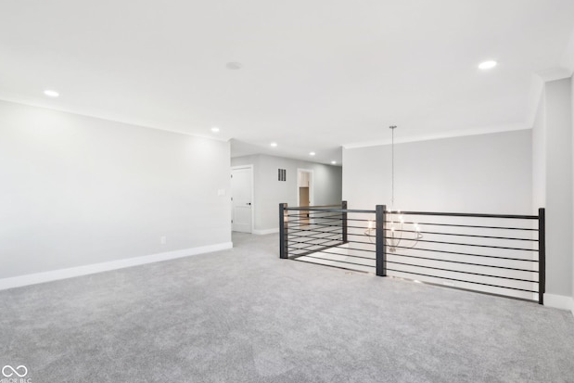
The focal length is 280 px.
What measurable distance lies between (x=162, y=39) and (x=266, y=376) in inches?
101

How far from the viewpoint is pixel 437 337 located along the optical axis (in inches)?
86.8

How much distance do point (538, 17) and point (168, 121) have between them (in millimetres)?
4515

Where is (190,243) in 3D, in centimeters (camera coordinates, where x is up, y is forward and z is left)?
(-100, 535, 186)

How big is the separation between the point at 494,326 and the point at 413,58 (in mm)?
2442

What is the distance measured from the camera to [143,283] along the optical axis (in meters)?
3.63

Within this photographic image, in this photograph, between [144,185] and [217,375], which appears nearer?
[217,375]

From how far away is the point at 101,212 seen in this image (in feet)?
13.8

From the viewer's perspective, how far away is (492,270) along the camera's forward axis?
5.08 metres

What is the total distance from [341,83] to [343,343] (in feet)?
8.43

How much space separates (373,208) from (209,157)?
3.86 meters

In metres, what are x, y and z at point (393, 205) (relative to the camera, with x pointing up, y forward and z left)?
(-0.31, 6.21, -2.37)

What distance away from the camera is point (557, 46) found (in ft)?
7.75

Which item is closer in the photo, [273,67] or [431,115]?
[273,67]

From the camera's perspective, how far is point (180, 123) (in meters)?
4.73

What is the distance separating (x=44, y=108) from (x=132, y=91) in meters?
1.48

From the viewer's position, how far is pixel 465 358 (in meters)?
1.92

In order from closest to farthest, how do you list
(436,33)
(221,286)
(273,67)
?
(436,33) < (273,67) < (221,286)

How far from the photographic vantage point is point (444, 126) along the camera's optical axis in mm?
5007

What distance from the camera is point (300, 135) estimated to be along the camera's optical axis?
572 cm

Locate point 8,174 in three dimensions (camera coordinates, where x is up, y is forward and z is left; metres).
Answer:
(0.21, 3.43, 3.44)

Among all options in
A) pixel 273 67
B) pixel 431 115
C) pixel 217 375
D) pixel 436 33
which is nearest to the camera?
pixel 217 375
